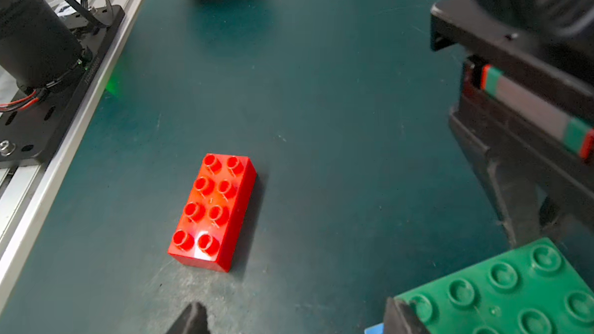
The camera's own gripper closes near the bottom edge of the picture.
Where is the green lego brick located at (512,312) left-right relative to the gripper fingers, and how far?
0.083 m right
Along the gripper's pointing direction, how far is the fingertip plane from the green lego brick located at (512,312)?
Around 0.019 m
